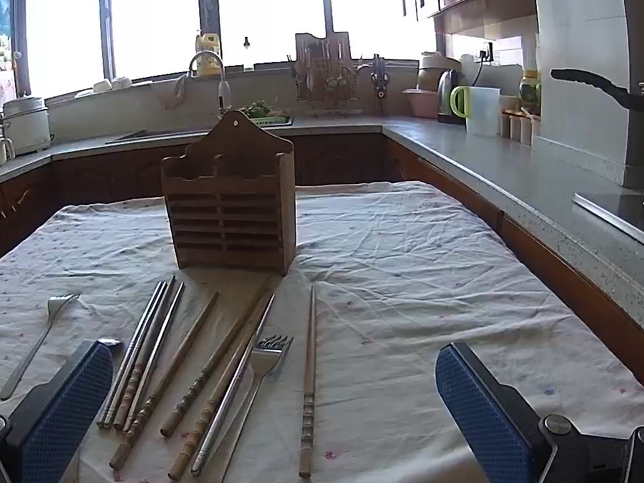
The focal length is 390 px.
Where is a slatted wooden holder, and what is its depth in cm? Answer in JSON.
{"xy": [228, 192], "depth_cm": 42.8}
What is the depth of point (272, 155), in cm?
46.0
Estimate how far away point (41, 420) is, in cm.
6.3
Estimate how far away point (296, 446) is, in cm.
22.0
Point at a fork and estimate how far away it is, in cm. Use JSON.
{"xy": [266, 353], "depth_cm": 31.1}
